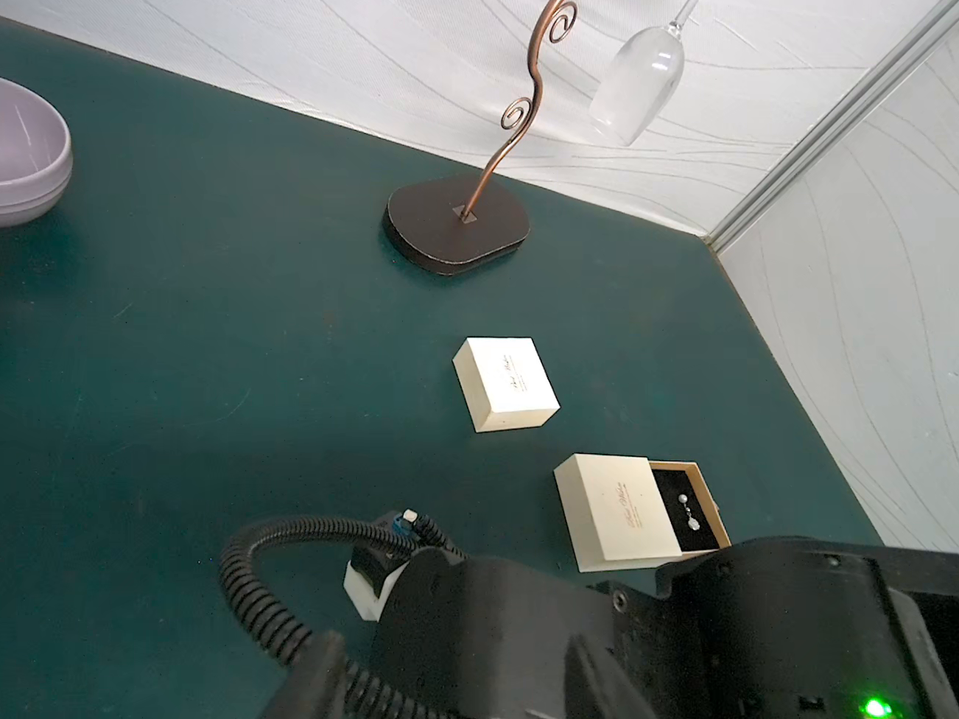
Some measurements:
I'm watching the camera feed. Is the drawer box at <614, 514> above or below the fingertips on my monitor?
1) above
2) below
1
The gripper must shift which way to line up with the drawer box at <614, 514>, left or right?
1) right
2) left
1
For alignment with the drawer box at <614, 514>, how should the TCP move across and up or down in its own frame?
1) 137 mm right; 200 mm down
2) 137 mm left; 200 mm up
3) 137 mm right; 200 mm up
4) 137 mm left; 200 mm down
1
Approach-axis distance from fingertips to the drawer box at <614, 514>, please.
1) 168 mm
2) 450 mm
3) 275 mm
3
